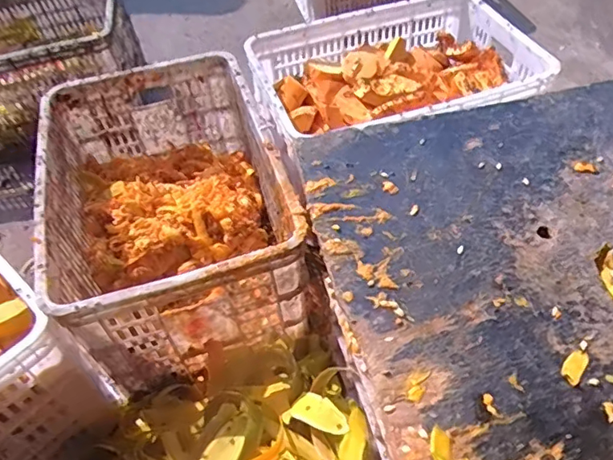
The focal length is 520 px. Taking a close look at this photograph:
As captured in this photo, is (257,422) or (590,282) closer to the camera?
(590,282)

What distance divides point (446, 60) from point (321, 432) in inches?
34.98

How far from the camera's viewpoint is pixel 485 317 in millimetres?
615

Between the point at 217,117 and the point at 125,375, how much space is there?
0.62m

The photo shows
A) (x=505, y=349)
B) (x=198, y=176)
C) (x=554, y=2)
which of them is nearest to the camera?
(x=505, y=349)

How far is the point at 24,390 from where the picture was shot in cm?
70.5

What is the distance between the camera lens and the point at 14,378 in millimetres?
671

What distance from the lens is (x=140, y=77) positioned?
3.618ft

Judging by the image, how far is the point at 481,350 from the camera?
587mm

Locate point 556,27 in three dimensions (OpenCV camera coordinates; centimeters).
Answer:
(80.0, -64.7, 165.1)

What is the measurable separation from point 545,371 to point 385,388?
0.572 feet

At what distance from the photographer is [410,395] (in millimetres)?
559

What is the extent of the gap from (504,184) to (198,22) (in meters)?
1.51

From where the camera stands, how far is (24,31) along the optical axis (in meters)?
1.55

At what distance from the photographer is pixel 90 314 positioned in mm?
697

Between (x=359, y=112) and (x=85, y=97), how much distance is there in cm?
56.8

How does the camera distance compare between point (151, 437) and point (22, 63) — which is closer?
point (151, 437)

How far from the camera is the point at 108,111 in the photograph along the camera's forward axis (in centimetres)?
116.2

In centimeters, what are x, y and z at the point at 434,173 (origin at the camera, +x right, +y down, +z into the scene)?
(19.2, -8.5, 78.0)

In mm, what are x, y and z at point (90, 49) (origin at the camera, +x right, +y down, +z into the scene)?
(-548, -458, 1340)

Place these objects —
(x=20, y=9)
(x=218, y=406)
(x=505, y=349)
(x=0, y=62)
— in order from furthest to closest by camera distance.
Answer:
(x=20, y=9), (x=0, y=62), (x=218, y=406), (x=505, y=349)

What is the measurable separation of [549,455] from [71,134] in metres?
1.07
